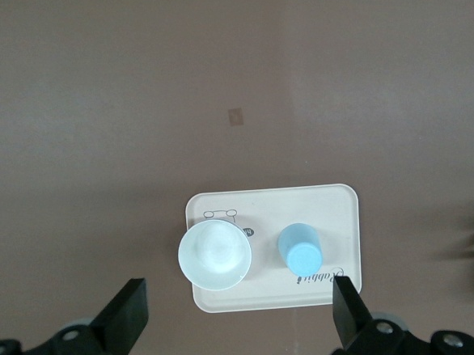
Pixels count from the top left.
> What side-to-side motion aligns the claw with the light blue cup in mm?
Just about 68 millimetres right.
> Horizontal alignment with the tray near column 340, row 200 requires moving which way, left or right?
For the tray, it's right.
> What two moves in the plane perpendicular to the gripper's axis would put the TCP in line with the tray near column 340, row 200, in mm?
In the gripper's frame, pointing the fingers straight at the tray near column 340, row 200 calls for a shift of 151 millimetres right and 38 millimetres down.
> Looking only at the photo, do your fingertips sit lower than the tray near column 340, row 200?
Yes.
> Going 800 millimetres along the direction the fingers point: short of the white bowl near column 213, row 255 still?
no
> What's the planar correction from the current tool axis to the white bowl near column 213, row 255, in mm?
The gripper should go 74 millimetres left and 131 millimetres down.
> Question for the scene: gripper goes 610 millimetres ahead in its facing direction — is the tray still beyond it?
no
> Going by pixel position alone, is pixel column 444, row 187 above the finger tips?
Yes.
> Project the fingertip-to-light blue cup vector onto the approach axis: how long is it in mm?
About 309 millimetres along the axis.
